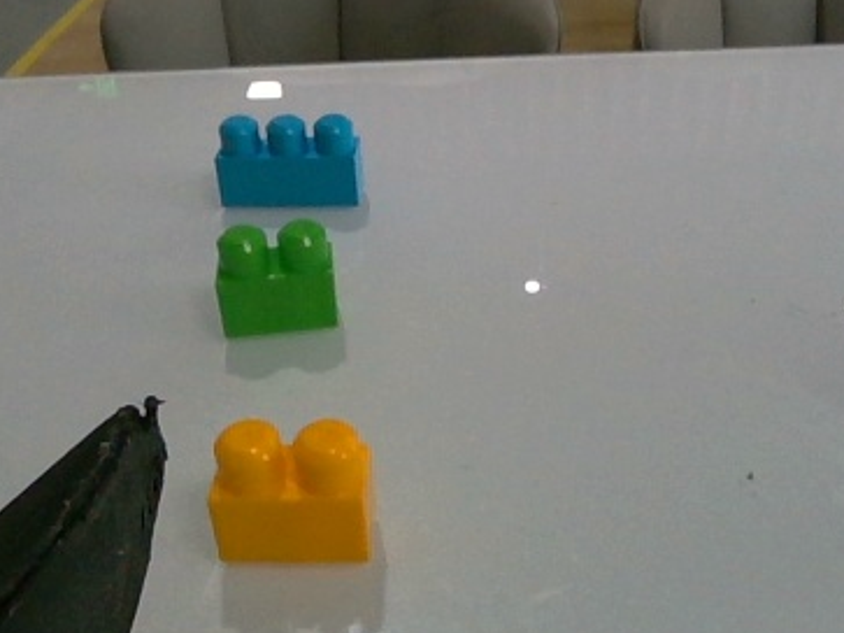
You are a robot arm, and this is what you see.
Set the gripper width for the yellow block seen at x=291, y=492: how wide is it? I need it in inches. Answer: about 2.5 in
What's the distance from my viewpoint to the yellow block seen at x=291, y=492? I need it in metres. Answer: about 0.373 m
